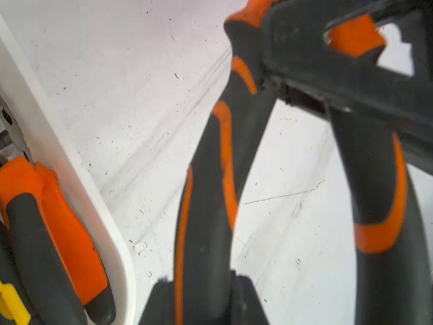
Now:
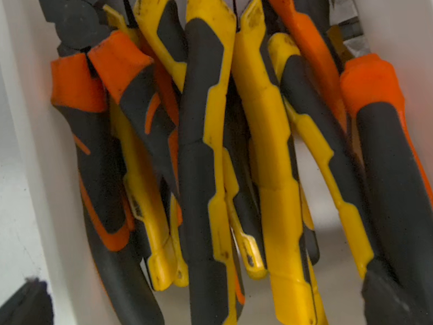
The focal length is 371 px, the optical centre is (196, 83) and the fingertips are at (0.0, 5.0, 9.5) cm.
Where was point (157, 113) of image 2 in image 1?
out of view
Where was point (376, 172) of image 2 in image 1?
[19, 251]
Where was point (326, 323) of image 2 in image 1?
out of view
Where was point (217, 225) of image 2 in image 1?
out of view
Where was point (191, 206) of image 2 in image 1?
out of view
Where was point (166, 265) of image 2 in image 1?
out of view
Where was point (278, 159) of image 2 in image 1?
out of view
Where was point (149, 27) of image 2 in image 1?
out of view
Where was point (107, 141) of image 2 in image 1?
out of view
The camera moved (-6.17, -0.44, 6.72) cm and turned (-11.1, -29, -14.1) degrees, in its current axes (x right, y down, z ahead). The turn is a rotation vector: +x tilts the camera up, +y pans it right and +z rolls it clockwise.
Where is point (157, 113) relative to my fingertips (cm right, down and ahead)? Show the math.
Match in image 1: out of view, so can't triangulate
Depth by eye ≈ 14.1 cm
Right of the camera = (x − centre x) × depth ÷ focal length = (157 − 196) × 14.1 ÷ 371 = -1.5 cm
Down from the camera = (y − centre y) × depth ÷ focal length = (113 − 83) × 14.1 ÷ 371 = 1.1 cm
Offset = (right, down, depth) − fingertips = (-1.5, 1.1, 14.1) − (0.0, 5.0, 9.5) = (-1.5, -3.9, 4.6) cm
Between the fingers? no
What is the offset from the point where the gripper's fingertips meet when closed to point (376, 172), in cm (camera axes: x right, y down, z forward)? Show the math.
Match in image 1: (19, 251)
Lens distortion: small
Corrected for the turn = (19, 251) rotated by (11.1, 29, 14.1) degrees = (200, 138)
Disparity in x = 200 − 376 = -176 px
Pixels from centre = 200 − 196 = 4 px
Depth = (focal length × move right − pixels from centre × move ahead) ÷ disparity = (371 × (-6.17) − 4 × 6.72) ÷ (-176) = (-2289.07 − 26.88) ÷ (-176) = -2315.95 ÷ (-176) = 13.2 cm
Right of the camera ≈ 6.4 cm
Down from the camera ≈ 3.0 cm
Offset = (right, down, depth) − fingertips = (6.4, 3.0, 13.2) − (0.0, 5.0, 9.5) = (6.4, -2.0, 3.7) cm
Between the fingers? no
